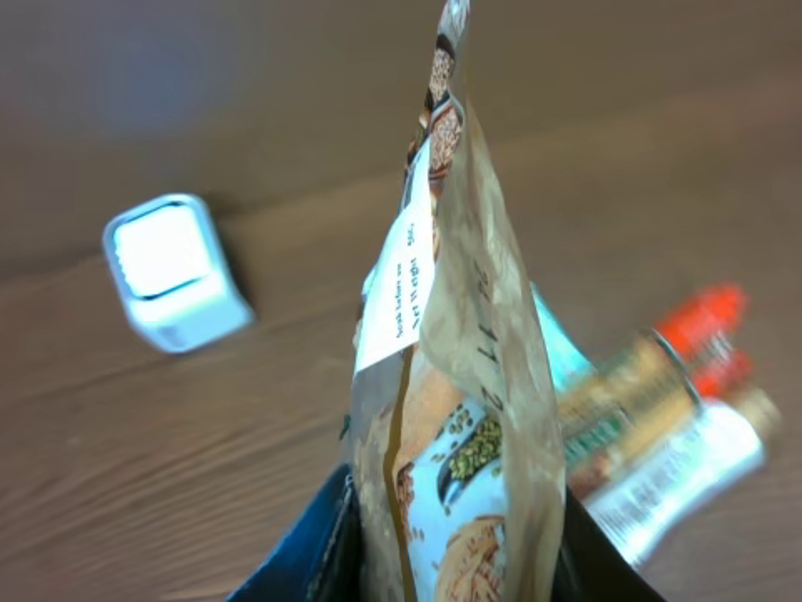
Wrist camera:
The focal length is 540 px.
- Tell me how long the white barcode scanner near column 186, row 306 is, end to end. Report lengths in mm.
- I make the white barcode scanner near column 186, row 306 about 140 mm.
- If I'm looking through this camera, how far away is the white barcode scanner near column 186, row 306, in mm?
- 484 mm, roughly.
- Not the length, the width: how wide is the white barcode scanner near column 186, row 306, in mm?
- That'd be about 98 mm.
